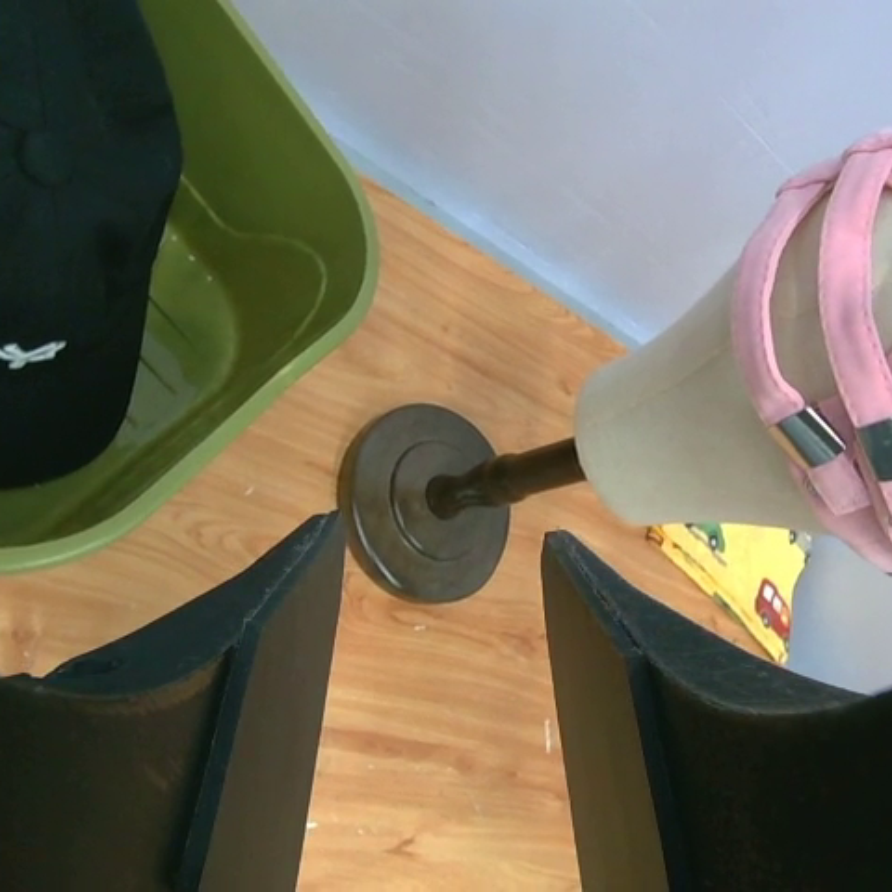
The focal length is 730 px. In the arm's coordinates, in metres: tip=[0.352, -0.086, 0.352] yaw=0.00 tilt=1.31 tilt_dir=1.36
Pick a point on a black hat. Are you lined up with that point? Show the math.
Black hat: at (10, 157)
Going straight down, the gripper lands at: (71, 649)
Offset right in the image ~ -0.090 m
Offset up in the image ~ 0.126 m
Image right, in the arm's axes = (cos(yaw), sin(yaw)) = (cos(0.00), sin(0.00)) = (1.000, 0.000)
Image up, in the arm's axes = (-sin(yaw), cos(yaw)) = (0.000, 1.000)
Move = offset right * image right + offset up * image up = -0.090 * (1.000, 0.000) + 0.126 * (0.000, 1.000) = (-0.090, 0.126) m
Target = tip + move = (0.352, -0.086) + (-0.090, 0.126) = (0.262, 0.040) m
Distance to move = sqrt((-0.090)**2 + 0.126**2) = 0.155 m
Lined up (within 0.02 m)? 0.155 >= 0.02, so no
